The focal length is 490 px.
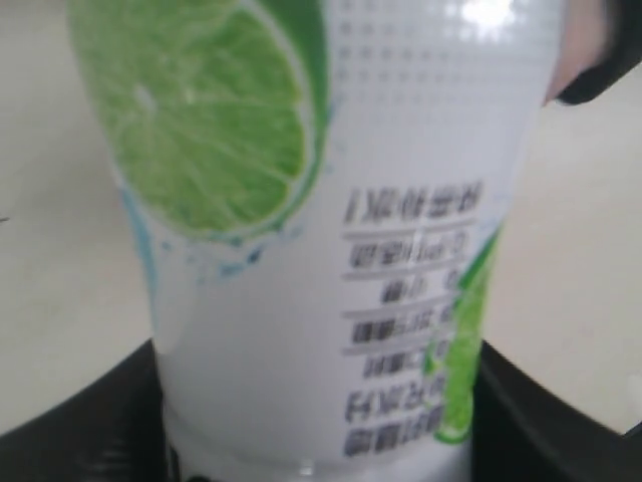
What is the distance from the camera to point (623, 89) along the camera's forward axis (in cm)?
33.8

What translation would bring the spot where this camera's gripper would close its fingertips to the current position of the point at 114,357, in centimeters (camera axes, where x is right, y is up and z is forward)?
(-10.5, -3.8, 13.2)

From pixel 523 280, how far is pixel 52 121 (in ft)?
0.956

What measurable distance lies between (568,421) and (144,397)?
6.6cm

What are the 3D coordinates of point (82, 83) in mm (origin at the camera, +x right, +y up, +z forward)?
(-111, 63, 234)

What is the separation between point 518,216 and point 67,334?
0.891 ft

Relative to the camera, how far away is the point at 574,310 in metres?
0.347

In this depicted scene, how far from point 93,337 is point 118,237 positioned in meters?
0.051

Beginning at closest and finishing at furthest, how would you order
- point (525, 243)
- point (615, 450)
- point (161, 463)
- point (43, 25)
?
point (615, 450)
point (161, 463)
point (43, 25)
point (525, 243)

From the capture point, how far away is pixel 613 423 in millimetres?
372

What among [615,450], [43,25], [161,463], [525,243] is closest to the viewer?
[615,450]

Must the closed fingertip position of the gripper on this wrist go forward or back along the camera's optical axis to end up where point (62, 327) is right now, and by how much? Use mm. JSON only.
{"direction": "forward", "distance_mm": 123}

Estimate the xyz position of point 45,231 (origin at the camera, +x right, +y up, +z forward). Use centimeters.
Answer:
(-12.9, -0.6, 23.6)

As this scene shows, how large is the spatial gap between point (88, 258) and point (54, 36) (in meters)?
0.104

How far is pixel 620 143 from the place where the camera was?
13.52 inches

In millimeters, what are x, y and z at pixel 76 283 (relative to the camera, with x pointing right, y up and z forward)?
(-118, -31, 243)

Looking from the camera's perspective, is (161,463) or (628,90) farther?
(628,90)

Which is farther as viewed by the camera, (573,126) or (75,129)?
(573,126)

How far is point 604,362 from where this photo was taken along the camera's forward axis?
362 mm

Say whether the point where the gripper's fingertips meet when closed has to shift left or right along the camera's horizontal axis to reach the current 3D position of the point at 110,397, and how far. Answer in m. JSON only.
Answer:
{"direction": "left", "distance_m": 0.034}

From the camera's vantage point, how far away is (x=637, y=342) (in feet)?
1.216

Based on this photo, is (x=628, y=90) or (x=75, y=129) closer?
(x=75, y=129)

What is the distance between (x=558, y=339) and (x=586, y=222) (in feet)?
0.274

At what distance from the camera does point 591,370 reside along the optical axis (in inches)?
14.12

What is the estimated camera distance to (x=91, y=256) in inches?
9.59

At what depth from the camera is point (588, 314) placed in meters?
0.352

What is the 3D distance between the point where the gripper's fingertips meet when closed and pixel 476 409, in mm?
40
